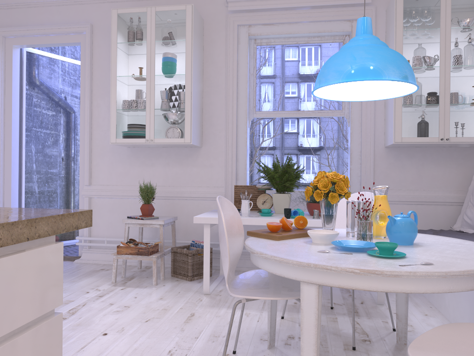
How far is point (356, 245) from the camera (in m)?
1.752
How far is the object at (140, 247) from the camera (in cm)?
361.1
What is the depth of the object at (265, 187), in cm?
372.3
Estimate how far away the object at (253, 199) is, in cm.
384.2
